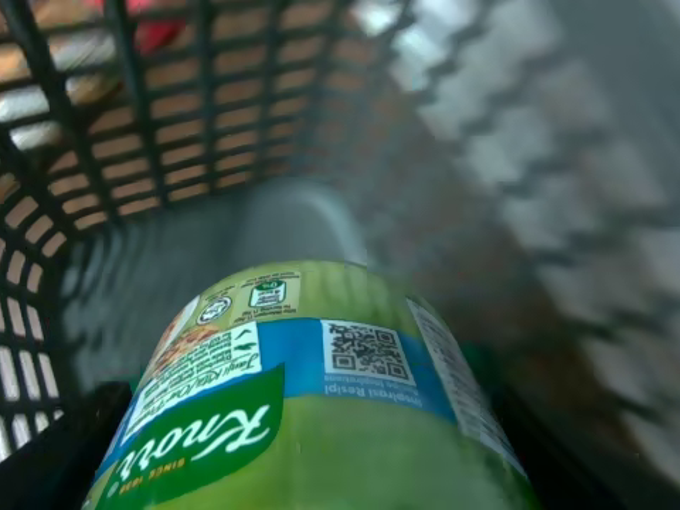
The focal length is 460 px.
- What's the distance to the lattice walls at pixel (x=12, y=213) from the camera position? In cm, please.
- 23 cm, roughly.
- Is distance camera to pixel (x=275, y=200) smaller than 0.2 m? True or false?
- False.
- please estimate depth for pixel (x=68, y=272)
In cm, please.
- I'd estimate 30 cm.
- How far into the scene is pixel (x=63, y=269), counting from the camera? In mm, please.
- It's about 294 mm away.
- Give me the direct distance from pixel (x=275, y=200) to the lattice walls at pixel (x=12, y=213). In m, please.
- Around 0.16 m.
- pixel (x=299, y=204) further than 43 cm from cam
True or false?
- False.
